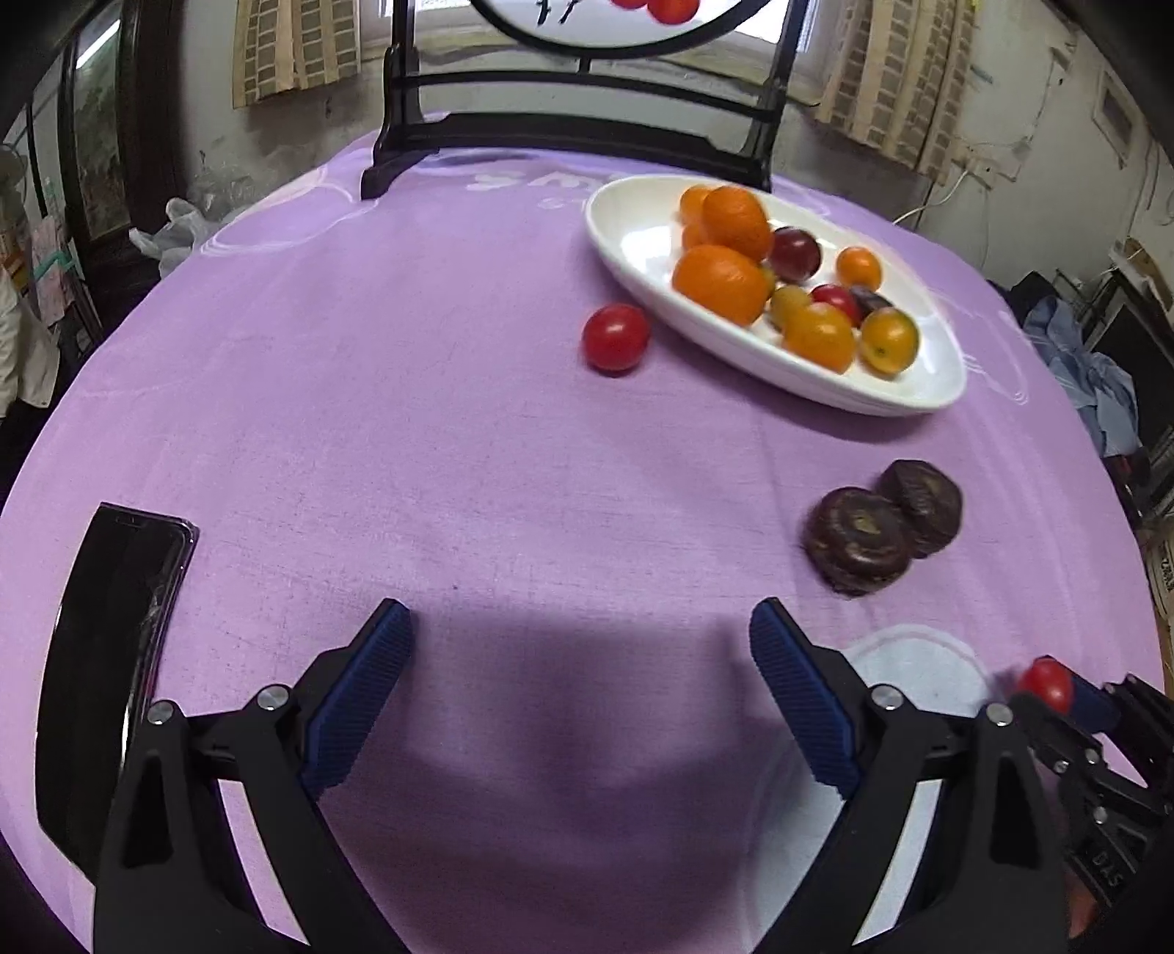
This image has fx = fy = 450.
If the gripper picked up the red tomato @ <617, 329>, would it bring it closer to the camera or farther from the camera to place it at the white plate @ <633, 227>? Answer: farther
Is the red tomato @ <617, 329> under 0.6 inches wide? Yes or no? Answer: no
Is the orange @ <715, 276> positioned nearer to the camera than the white plate @ <633, 227>, or farther away from it? Answer with closer or farther. Answer: closer
